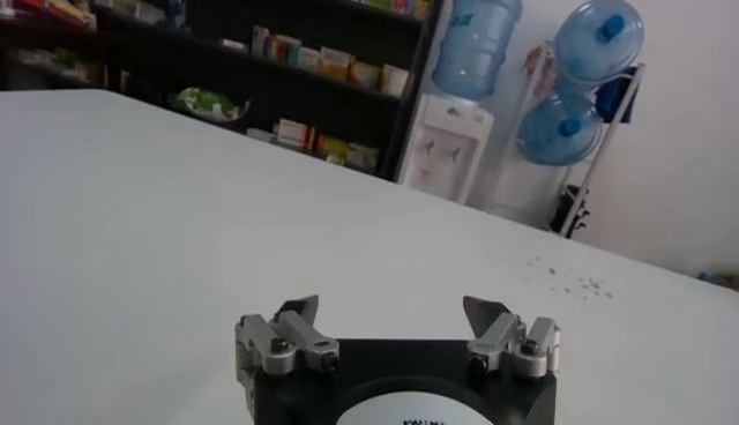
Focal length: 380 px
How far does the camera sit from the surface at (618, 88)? Roughly 135.2 cm from the viewpoint.
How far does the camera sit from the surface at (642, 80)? Roughly 157.9 cm from the viewpoint.
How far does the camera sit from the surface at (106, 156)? Roughly 47.8 cm from the viewpoint.
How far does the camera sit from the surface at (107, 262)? Roughly 30.1 cm from the viewpoint.
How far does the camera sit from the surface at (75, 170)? Roughly 42.3 cm from the viewpoint.
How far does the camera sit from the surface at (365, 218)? Roughly 49.8 cm from the viewpoint.
